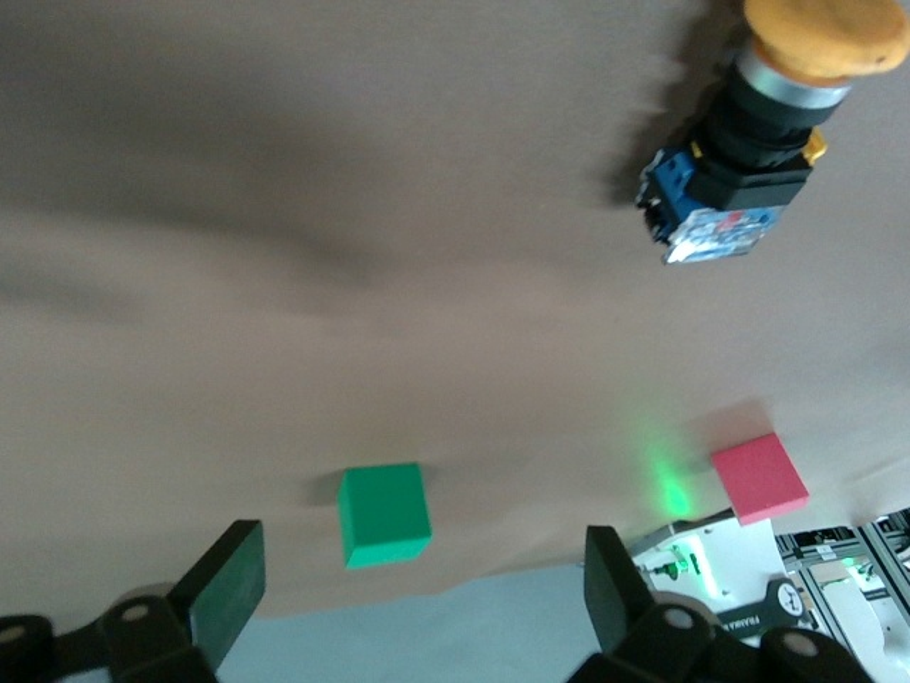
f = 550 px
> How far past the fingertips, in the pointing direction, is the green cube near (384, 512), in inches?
Counting only the direction the gripper points, the green cube near (384, 512) is ahead of the jaw tips by 6.7 in.
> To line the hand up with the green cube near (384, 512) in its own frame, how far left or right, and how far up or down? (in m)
Aligning the claw with the green cube near (384, 512) in the end effector's frame takes 0.036 m to the left and 0.055 m down.
